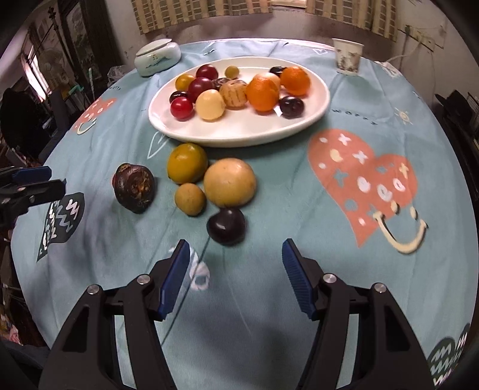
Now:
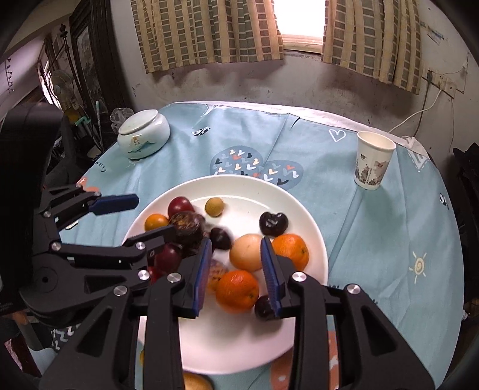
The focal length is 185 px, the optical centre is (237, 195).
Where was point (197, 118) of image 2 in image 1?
[202, 48]
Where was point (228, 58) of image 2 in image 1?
[222, 12]
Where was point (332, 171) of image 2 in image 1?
[318, 64]
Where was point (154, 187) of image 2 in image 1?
hidden
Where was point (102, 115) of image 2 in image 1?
[95, 81]
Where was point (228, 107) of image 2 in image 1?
[227, 40]
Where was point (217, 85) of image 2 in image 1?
[210, 38]
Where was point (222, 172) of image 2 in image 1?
hidden
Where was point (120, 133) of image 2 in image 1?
[137, 55]
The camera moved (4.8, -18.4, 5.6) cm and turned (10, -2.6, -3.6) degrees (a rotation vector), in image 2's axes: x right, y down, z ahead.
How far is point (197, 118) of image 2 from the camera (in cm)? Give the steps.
In image 1: (202, 48)
Lens distortion: too large to triangulate
Estimated depth ≈ 48.2 cm
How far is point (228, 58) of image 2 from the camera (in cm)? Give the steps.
In image 1: (222, 12)
Lens distortion: too large to triangulate
Estimated depth ≈ 64.7 cm
